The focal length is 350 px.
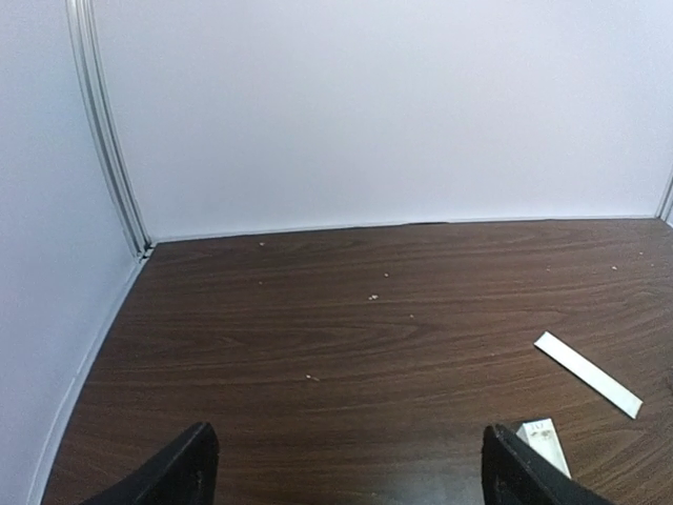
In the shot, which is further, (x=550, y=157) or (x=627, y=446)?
(x=550, y=157)

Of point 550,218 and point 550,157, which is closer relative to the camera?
point 550,157

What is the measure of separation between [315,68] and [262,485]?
1.688 feet

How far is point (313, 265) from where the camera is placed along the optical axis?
504 mm

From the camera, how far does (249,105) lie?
48.3cm

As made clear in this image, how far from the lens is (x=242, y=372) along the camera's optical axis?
0.35m

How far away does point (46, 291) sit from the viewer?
1.089 ft

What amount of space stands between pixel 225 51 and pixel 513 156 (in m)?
0.50

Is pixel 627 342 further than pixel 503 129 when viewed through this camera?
No

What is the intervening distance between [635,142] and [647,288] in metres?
0.34

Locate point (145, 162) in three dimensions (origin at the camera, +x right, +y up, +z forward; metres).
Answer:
(-0.336, 0.170, 0.514)

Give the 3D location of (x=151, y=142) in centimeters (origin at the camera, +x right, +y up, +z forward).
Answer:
(-31.6, 19.8, 49.6)

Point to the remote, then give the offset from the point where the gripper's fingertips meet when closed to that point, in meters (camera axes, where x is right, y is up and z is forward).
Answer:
(587, 372), offset (0.271, -0.070, 0.229)

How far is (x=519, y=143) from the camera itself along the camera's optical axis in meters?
0.54

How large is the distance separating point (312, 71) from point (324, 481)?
1.661 feet

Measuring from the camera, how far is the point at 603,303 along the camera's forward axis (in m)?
0.41

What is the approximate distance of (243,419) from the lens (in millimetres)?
308

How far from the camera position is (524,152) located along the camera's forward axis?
0.55 meters
